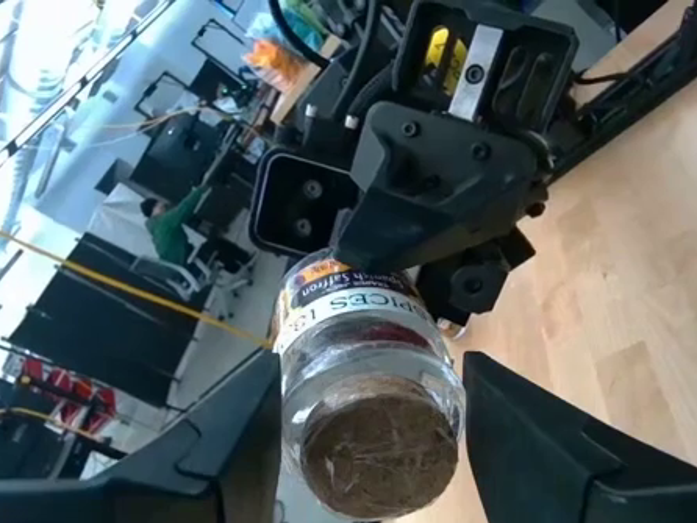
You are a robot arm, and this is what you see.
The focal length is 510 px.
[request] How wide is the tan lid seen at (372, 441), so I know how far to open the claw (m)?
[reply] 0.028
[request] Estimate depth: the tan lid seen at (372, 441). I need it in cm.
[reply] 8.9
